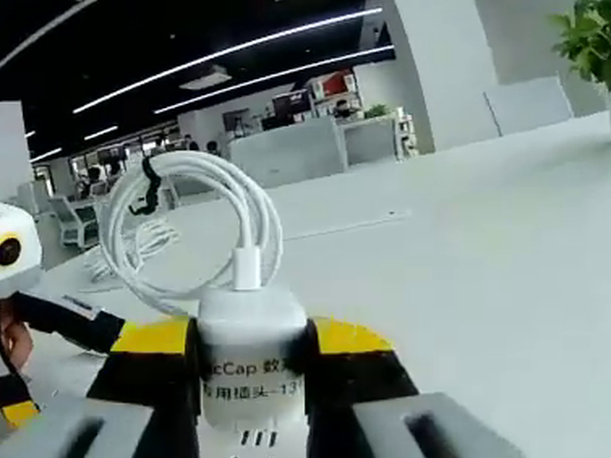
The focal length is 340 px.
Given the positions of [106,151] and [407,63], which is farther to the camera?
[106,151]

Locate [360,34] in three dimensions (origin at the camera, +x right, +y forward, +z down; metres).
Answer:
(0.950, 4.636, -2.932)

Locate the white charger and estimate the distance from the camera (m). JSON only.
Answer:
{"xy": [252, 355], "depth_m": 0.102}

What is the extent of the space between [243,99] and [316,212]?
15.293 feet

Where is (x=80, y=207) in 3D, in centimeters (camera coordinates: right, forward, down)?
(-216.1, 280.5, -14.0)

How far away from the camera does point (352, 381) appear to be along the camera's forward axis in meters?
0.083

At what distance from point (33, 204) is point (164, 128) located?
7.419ft

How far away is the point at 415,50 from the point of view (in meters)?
2.201

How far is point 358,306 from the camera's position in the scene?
29.0cm

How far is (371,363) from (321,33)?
513.2cm

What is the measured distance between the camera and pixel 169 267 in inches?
19.98

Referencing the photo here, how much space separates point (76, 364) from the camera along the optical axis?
7.80 inches

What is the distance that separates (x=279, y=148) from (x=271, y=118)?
12.449 ft

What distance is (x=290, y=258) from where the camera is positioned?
0.448 metres

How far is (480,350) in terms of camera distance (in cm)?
19.0

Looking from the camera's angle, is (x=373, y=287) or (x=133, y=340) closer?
(x=133, y=340)

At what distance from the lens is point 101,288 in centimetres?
44.9

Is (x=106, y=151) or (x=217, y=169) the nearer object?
(x=217, y=169)
